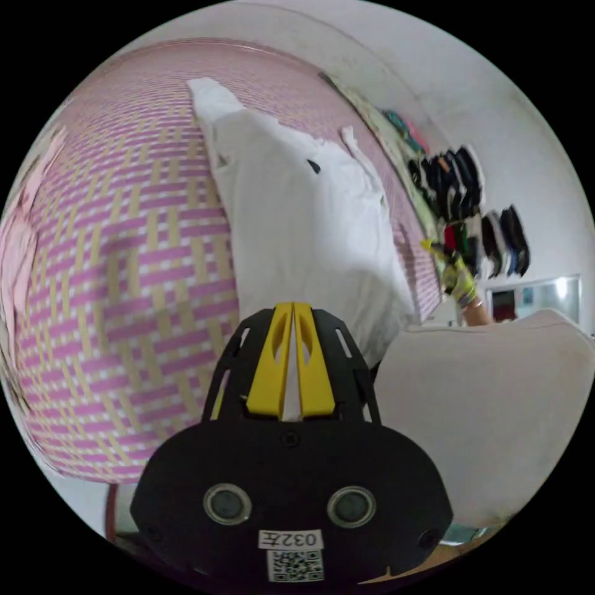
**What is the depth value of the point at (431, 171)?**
about 732 millimetres

